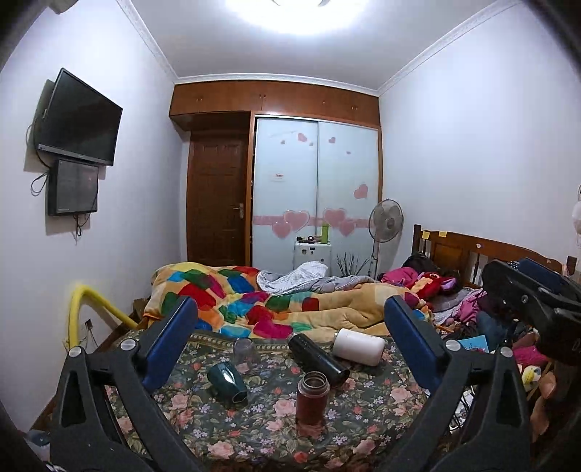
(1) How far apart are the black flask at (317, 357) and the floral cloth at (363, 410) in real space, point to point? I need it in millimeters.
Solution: 176 mm
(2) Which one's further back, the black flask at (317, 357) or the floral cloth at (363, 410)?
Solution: The black flask
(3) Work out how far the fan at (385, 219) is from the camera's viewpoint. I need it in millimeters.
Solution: 1957 mm
